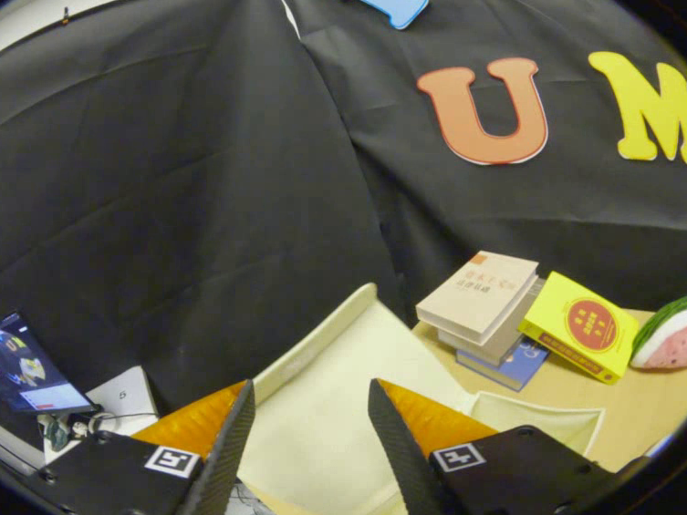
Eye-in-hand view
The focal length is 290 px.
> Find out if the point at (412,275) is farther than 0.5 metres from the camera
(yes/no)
Yes.
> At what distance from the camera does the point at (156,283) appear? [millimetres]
About 664 millimetres.
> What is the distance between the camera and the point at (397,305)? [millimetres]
About 1075 millimetres.
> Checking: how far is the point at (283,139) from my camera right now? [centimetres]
About 75.7 centimetres.
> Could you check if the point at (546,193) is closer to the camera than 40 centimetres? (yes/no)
No.
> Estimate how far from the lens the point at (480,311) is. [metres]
About 0.516 metres.
